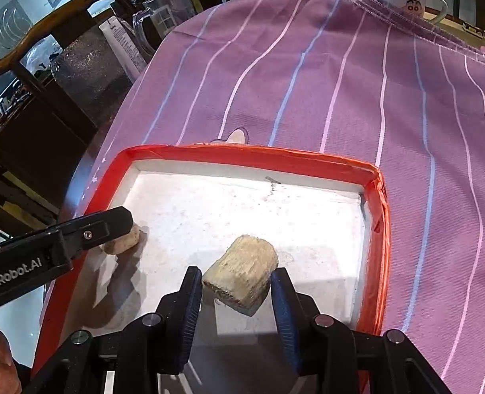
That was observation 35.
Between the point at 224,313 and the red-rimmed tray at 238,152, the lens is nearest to the point at 224,313.
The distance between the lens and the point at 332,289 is 12.2 cm.
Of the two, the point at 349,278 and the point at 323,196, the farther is the point at 323,196.
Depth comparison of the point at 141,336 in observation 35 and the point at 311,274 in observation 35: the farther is the point at 311,274 in observation 35.
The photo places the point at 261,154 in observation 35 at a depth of 15.1 cm.
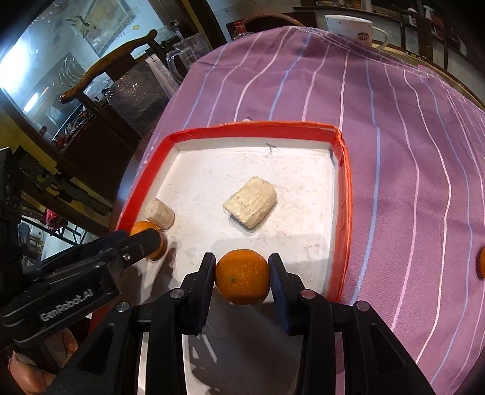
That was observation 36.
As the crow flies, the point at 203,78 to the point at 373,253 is 32.2 cm.
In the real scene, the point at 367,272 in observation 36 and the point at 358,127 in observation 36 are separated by 14.5 cm, point to point.
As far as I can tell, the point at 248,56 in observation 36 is 23.9 cm from the camera.
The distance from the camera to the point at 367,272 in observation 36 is 10.3 cm.
